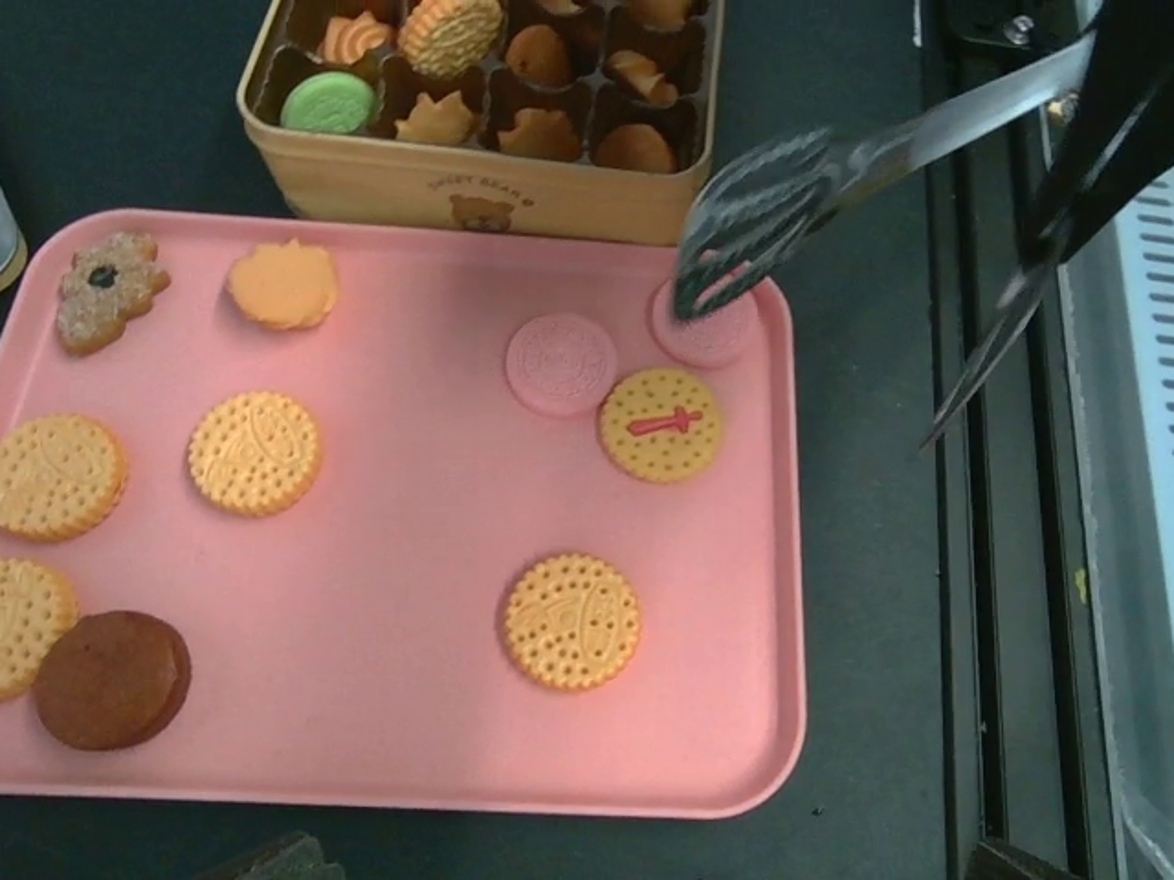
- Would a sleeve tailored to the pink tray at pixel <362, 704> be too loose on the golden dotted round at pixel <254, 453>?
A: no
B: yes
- B
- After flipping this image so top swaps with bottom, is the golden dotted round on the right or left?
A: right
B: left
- B
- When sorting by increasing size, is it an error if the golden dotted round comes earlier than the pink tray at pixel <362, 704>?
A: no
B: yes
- A
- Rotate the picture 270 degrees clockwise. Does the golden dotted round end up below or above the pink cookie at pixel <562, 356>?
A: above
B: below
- B
